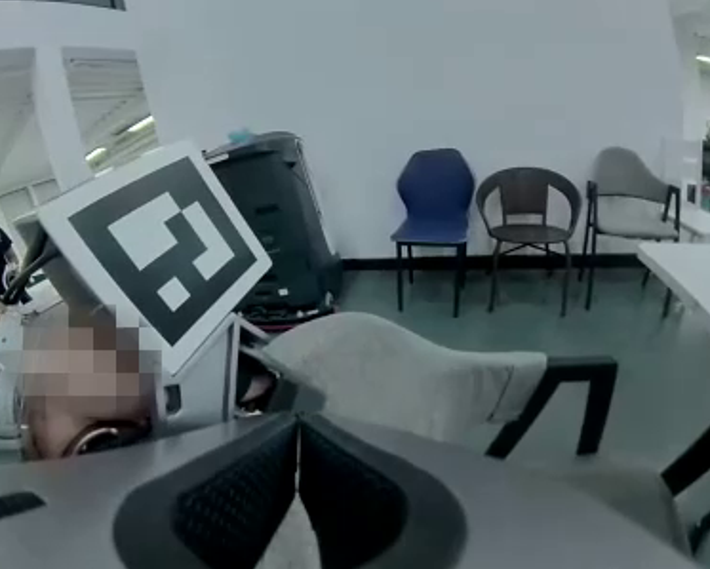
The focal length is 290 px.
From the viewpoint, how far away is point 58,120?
119.5 centimetres

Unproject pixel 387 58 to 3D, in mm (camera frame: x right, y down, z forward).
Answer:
(248, -1354, 1475)

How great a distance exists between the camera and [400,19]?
52.91 inches

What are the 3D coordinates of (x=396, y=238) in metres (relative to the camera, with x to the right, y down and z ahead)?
(0.225, -0.241, 1.534)

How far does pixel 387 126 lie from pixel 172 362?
6.293 feet

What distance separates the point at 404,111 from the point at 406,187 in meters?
0.476

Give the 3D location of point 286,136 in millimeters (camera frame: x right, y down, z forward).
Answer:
(-342, -791, 1379)

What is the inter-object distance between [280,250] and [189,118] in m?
1.631

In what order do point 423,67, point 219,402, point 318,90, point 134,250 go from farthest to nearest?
1. point 318,90
2. point 423,67
3. point 219,402
4. point 134,250

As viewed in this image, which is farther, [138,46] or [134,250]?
[138,46]

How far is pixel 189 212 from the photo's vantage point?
0.300ft

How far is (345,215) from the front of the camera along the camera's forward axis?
6.695ft

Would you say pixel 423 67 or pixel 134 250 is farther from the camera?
pixel 423 67

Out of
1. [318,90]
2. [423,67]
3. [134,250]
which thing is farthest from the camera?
[318,90]

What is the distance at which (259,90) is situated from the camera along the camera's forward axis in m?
1.717

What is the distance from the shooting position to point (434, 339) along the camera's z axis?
55.94 inches

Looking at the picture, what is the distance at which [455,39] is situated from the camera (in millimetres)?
1339

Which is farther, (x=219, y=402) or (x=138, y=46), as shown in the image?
(x=138, y=46)

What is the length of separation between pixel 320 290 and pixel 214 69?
1.885m

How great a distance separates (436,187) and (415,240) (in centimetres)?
40.7

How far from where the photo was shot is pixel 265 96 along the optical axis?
1.735 m

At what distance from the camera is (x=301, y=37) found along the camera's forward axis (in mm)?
1489

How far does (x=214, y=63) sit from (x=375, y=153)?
144.6 cm
